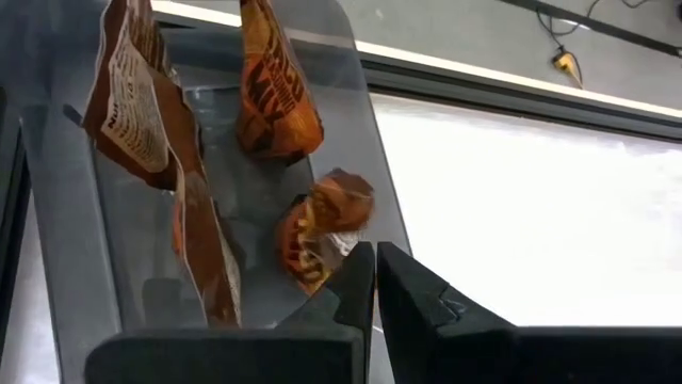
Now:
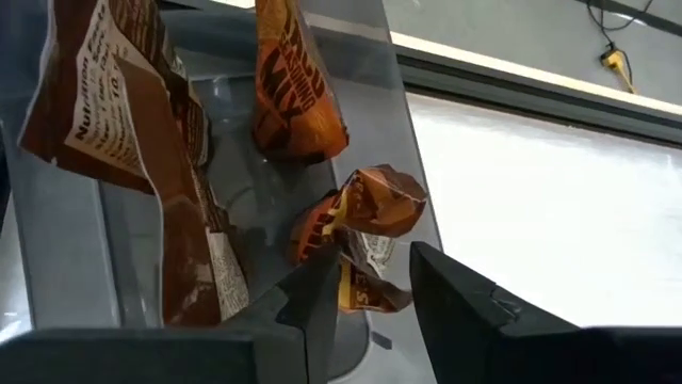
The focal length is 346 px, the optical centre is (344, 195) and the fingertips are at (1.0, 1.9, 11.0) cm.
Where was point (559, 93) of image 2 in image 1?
[515, 90]
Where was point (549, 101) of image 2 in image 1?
[504, 97]
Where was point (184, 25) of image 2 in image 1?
[175, 41]
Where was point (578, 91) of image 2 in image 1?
[532, 88]
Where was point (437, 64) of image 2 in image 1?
[399, 67]
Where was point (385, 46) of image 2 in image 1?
[352, 53]
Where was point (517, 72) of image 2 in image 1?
[474, 72]
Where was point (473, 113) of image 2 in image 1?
[435, 110]
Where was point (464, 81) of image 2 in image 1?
[425, 81]
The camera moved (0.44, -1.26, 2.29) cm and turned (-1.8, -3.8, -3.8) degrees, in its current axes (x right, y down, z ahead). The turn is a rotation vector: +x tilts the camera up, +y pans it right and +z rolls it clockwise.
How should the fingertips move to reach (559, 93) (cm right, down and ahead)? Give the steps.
Match in image 1: (515, 90)
Lens distortion: small
With the camera's turn undone = (515, 90) rotated by (1.8, 3.8, 3.8) degrees = (554, 87)
Disparity in y = 87 - 93 = -6 px, too small to triangulate
Estimated depth ~ 25.7 cm
Right of the camera ~ 16.2 cm
Down from the camera ~ -7.7 cm
From the fingertips = (right, down, depth) - fingertips = (16.2, -7.7, 25.7) - (1.0, 1.9, 11.0) = (15.2, -9.6, 14.7) cm
Between the fingers? no
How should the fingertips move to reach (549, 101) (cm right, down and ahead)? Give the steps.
Match in image 1: (504, 97)
Lens distortion: small
With the camera's turn undone = (504, 97) rotated by (1.8, 3.8, 3.8) degrees = (541, 94)
Disparity in x = 541 - 549 = -8 px, too small to triangulate
Estimated depth ~ 25.4 cm
Right of the camera ~ 15.2 cm
Down from the camera ~ -6.9 cm
From the fingertips = (right, down, depth) - fingertips = (15.2, -6.9, 25.4) - (1.0, 1.9, 11.0) = (14.2, -8.8, 14.4) cm
Between the fingers? no
